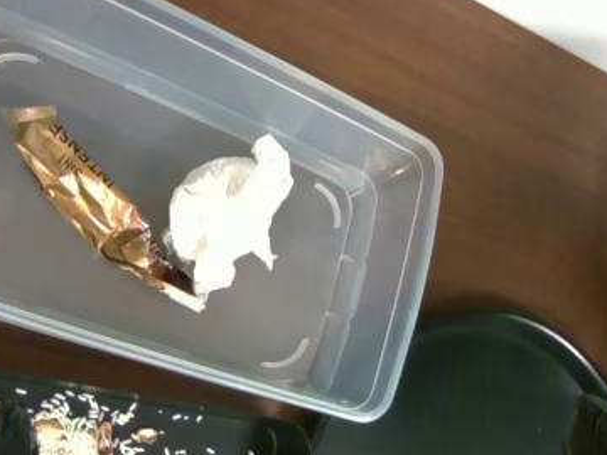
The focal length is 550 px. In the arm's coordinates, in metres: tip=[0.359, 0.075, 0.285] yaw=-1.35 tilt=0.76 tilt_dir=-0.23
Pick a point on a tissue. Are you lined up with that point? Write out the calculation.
Tissue: at (230, 196)
Where the gripper would land if lowered straight down: (132, 370)
Gap right in the image ≈ 0.049 m
Gap up in the image ≈ 0.113 m
Image right, in the arm's axes = (cos(yaw), sin(yaw)) = (cos(-1.35), sin(-1.35)) = (0.219, -0.976)
Image up, in the arm's axes = (-sin(yaw), cos(yaw)) = (0.976, 0.219)
Move = gap right × image right + gap up × image up = 0.049 × (0.219, -0.976) + 0.113 × (0.976, 0.219) = (0.121, -0.023) m
Goal = tip + move = (0.359, 0.075) + (0.121, -0.023) = (0.480, 0.052) m
Length of the move = √(0.121² + (-0.023)²) = 0.123 m
Lined up (within 0.02 m)? 0.123 ≥ 0.02, so no
